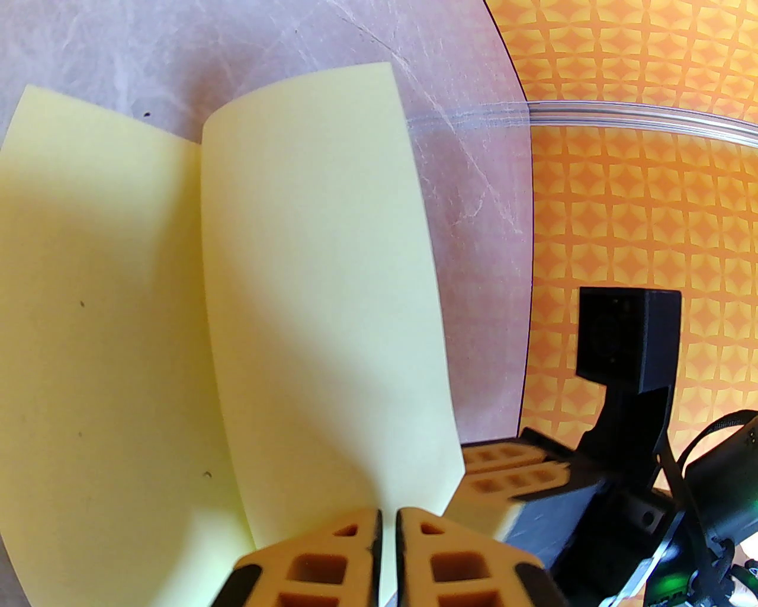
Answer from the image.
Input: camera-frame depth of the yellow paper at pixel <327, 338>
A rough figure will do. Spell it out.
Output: Eight centimetres
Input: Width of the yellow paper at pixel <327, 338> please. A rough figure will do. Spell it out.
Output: Five centimetres
